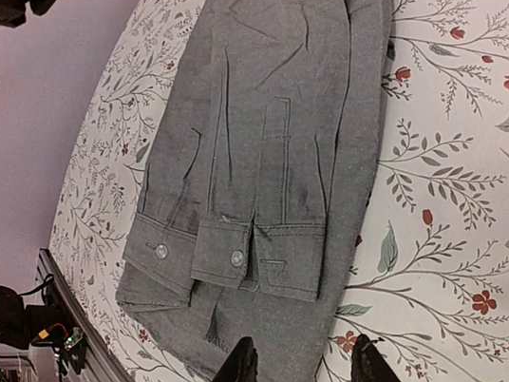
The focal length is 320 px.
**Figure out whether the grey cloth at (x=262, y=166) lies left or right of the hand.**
left

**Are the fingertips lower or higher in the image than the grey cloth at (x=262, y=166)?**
lower

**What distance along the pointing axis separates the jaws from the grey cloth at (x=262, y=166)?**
16.5 centimeters

